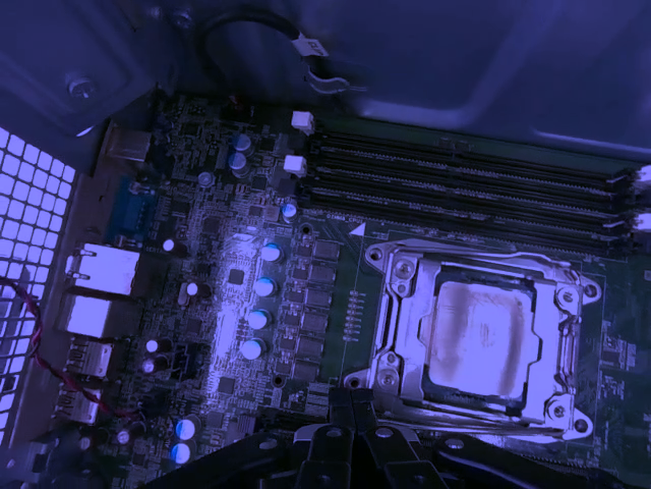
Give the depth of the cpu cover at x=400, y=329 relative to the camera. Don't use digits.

Seventeen centimetres.

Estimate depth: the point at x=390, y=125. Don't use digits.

Nineteen centimetres.

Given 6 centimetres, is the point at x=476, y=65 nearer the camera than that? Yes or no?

No.

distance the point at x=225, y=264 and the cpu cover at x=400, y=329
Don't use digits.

Eight centimetres.

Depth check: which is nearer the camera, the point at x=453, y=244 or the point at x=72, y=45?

The point at x=72, y=45.

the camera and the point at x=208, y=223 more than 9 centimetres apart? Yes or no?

Yes.

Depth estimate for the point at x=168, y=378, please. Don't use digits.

Seventeen centimetres.

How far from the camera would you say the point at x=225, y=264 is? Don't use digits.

Eighteen centimetres.

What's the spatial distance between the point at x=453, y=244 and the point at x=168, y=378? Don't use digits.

Fourteen centimetres.

